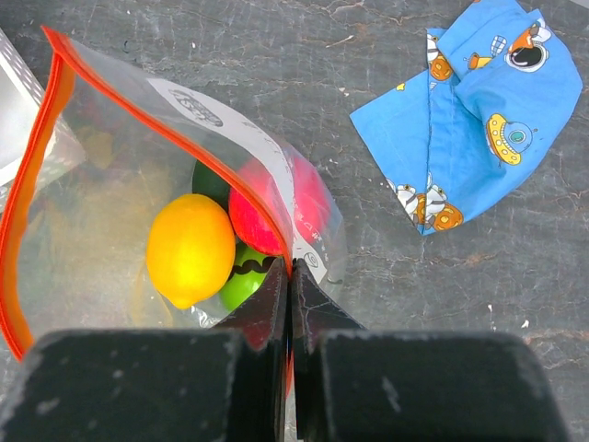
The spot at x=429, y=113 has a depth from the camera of 394 mm.
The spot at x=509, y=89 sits 361 mm from the camera.
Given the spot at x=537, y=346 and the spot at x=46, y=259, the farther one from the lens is the spot at x=537, y=346.
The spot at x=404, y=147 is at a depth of 391 mm.
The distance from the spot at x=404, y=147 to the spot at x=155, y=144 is 260 mm.
